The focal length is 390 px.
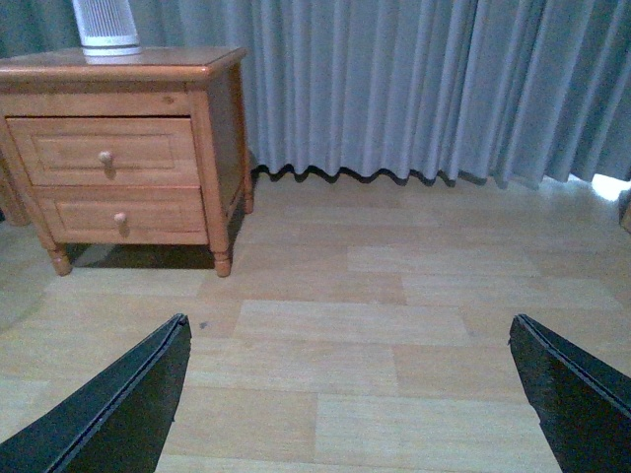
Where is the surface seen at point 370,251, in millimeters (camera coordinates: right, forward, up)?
(152, 1104, -30)

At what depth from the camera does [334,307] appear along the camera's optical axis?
0.913 meters

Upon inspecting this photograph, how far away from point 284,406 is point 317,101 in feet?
3.249

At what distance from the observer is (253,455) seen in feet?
2.006

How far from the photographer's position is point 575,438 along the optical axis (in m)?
0.079

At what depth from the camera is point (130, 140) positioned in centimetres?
82.6

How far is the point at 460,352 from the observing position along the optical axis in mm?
794

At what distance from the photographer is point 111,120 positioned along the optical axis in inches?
31.77

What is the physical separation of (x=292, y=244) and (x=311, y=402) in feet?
1.726

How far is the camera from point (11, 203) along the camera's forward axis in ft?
4.139

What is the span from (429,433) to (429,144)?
3.373 ft

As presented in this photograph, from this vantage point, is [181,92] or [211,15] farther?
[211,15]

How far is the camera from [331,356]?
78.9 cm

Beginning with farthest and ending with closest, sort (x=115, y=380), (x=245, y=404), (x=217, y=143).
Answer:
(x=217, y=143) > (x=245, y=404) > (x=115, y=380)

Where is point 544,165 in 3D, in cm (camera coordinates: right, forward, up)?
(80.7, 137.3, 26.9)

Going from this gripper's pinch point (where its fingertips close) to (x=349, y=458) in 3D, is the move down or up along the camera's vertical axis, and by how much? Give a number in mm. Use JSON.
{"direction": "down", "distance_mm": 318}

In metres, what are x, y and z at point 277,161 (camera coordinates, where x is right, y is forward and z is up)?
(-0.139, 1.428, 0.291)

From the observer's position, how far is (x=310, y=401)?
2.290 ft

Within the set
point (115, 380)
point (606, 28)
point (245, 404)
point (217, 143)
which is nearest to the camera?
point (115, 380)

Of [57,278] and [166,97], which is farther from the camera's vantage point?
[57,278]

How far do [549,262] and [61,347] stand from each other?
119.4 centimetres

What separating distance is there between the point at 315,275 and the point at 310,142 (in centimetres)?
58.2

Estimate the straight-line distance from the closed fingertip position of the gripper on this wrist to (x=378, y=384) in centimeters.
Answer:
68.3

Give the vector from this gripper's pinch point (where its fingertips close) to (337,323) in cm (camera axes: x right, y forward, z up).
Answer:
(4.0, 76.8, -16.0)

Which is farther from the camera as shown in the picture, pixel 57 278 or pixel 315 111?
pixel 315 111

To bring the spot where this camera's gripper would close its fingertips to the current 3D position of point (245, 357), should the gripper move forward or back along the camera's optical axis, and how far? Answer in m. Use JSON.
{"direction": "forward", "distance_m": 0.686}

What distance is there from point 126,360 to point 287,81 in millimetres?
1322
